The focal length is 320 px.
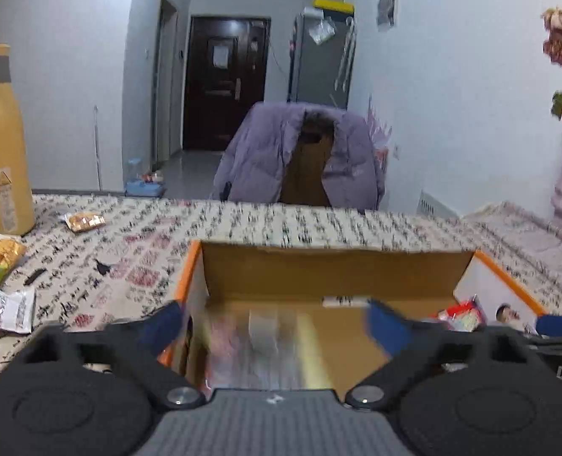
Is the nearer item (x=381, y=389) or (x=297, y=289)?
(x=381, y=389)

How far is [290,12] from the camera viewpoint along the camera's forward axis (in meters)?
3.71

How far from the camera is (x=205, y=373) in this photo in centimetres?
22.4

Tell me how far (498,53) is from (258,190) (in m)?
1.07

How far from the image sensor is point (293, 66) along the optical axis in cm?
266.0

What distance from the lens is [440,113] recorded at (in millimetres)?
1312

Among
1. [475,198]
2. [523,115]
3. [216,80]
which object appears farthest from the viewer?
[216,80]

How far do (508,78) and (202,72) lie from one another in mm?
4082

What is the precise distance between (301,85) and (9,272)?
2.84 m

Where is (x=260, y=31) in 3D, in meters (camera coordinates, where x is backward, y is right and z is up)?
(-3.845, -0.281, 2.784)

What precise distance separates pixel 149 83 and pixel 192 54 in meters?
1.49

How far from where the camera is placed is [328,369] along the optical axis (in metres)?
0.25

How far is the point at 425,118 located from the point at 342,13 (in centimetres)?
181.6

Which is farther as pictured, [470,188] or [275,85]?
[275,85]

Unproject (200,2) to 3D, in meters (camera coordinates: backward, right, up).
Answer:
(-3.519, -1.122, 3.172)

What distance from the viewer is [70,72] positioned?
1.97 meters

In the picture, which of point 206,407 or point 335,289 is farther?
point 335,289

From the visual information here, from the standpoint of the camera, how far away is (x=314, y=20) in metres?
2.44

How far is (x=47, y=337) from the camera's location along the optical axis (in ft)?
0.23

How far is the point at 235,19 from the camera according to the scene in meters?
3.73

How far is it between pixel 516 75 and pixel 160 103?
349.8 cm

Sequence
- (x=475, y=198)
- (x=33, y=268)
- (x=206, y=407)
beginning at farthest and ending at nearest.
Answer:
(x=475, y=198), (x=33, y=268), (x=206, y=407)

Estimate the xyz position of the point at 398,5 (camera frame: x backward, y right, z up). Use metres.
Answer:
(-1.610, 0.785, 1.477)
